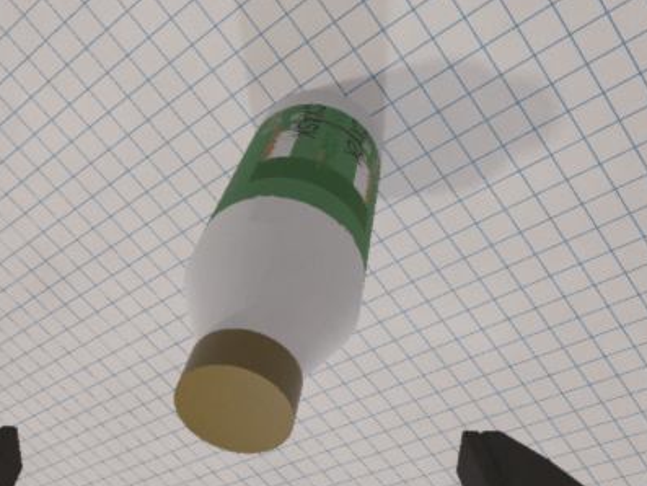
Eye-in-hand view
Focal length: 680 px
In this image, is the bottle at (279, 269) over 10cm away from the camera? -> Yes
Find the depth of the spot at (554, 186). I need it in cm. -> 27.7cm, roughly.
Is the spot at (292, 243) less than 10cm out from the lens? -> No
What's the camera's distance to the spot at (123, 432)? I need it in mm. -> 402mm from the camera.
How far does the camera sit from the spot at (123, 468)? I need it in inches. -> Roughly 16.6in.
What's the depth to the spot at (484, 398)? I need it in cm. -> I'd estimate 34.4cm.
